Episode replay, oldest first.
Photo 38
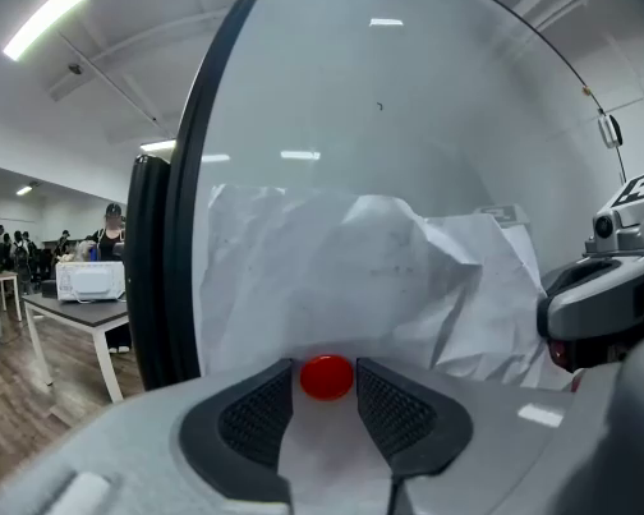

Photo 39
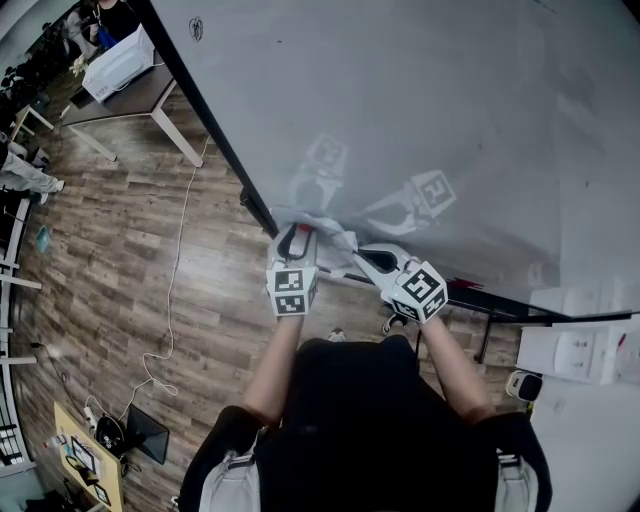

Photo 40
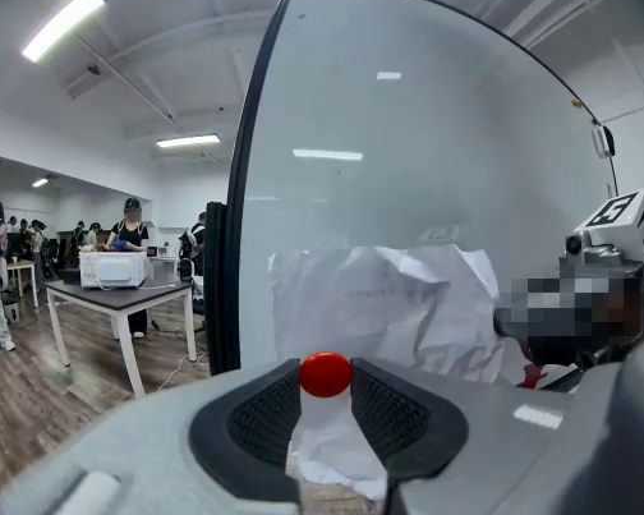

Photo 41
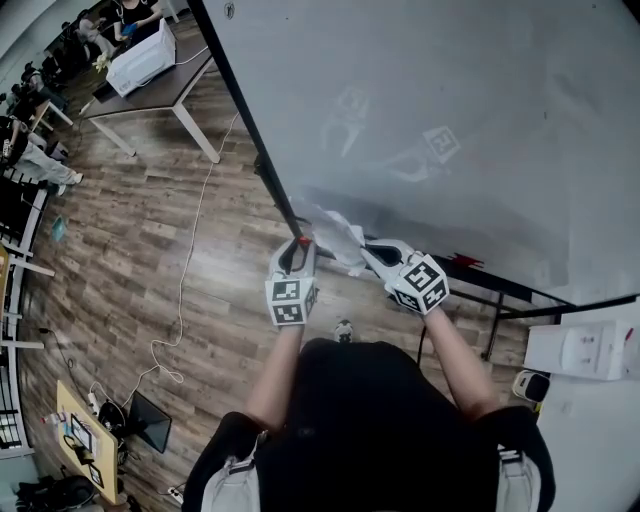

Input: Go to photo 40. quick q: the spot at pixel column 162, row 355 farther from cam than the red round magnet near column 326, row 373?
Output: Yes
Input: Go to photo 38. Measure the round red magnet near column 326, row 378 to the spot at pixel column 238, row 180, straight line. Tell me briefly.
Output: Roughly 12.8 centimetres in a straight line.
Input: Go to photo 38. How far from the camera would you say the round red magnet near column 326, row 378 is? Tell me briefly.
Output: I'd estimate 10.3 centimetres.
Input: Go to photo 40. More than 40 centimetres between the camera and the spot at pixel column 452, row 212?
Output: No
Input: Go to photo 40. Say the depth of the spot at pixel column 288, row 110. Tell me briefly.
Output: Depth: 21.8 centimetres.
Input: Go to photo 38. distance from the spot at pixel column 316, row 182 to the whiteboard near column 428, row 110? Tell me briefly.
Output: approx 10.3 centimetres
